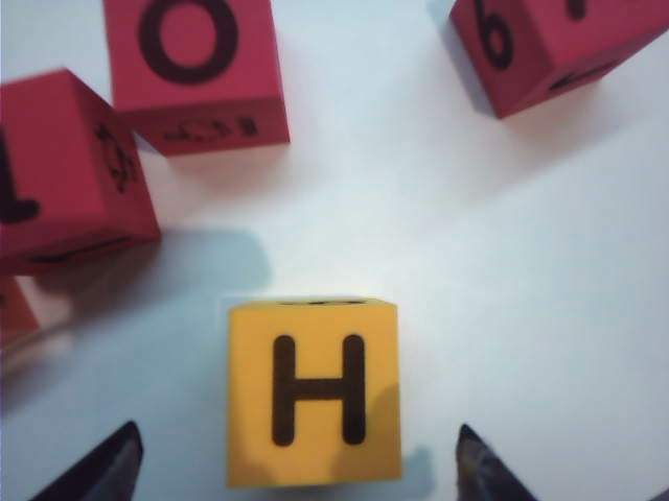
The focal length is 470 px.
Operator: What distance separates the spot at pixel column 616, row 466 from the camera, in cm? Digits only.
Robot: 18.9
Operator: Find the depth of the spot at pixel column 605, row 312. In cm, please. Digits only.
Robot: 19.4
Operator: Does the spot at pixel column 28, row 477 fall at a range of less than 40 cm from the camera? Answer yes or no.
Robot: yes
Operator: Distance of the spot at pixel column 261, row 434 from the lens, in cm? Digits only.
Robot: 13.3
